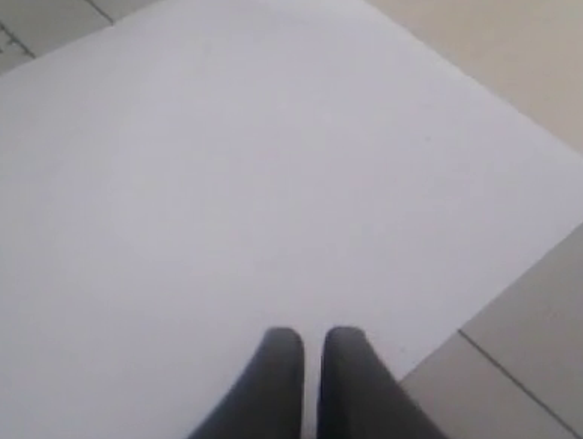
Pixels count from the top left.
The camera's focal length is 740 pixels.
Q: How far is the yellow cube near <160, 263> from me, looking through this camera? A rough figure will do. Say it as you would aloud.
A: not in the image
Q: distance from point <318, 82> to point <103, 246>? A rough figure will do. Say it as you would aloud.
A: seven centimetres
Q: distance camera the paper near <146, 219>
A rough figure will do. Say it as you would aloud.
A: fifteen centimetres
